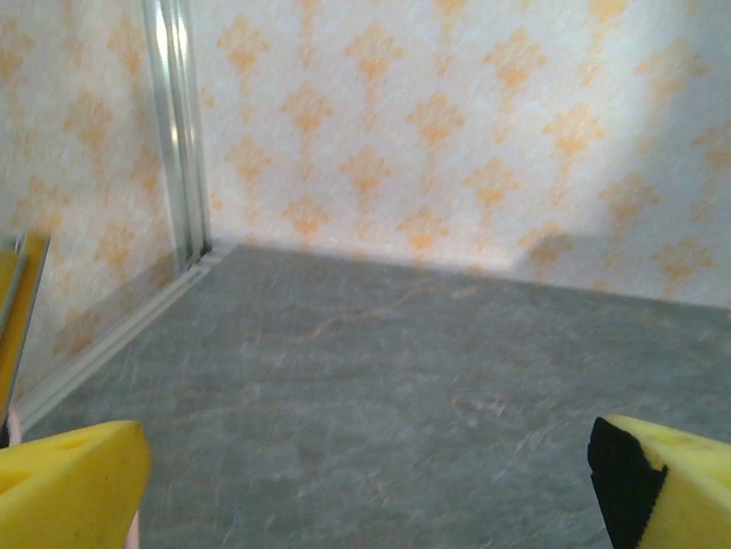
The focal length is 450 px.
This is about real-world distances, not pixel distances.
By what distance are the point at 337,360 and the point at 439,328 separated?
0.105 m

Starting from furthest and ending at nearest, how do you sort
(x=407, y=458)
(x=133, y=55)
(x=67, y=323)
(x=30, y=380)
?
(x=133, y=55), (x=67, y=323), (x=30, y=380), (x=407, y=458)

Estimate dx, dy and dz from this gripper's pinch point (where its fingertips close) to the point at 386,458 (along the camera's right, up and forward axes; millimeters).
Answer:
(15, -78, 184)

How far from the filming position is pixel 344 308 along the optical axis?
435 mm

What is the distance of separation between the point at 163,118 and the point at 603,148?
47.1 cm

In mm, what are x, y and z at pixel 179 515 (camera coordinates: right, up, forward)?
(-96, -127, 237)

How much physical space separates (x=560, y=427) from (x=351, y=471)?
0.149 m

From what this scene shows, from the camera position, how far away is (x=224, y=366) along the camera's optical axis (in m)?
0.348

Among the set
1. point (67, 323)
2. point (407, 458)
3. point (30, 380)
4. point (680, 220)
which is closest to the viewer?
point (407, 458)

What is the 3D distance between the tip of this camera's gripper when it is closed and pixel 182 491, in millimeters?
205

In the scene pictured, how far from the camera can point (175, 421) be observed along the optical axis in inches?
11.64

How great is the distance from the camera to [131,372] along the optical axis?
33.7 cm

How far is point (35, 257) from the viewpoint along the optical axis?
0.468 ft

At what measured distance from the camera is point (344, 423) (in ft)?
0.990

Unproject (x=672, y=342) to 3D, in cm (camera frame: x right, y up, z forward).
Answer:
(28.6, -6.1, 40.8)

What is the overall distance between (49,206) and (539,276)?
49.6 centimetres

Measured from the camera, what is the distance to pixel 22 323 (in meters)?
0.142

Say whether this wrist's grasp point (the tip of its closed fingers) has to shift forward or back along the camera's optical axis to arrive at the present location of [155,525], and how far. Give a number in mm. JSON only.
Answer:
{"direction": "forward", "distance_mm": 138}

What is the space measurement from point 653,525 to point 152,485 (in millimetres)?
257

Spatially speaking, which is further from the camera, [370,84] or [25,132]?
[370,84]

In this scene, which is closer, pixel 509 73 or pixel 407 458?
pixel 407 458

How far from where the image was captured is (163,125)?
0.498 metres

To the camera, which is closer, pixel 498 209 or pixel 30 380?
pixel 30 380

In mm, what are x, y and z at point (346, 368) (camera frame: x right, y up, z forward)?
(-10, -73, 353)

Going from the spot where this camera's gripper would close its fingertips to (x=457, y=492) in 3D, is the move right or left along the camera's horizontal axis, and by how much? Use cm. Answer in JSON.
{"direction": "right", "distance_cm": 5.5}

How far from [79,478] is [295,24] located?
48.8 centimetres

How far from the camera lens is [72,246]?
1.322ft
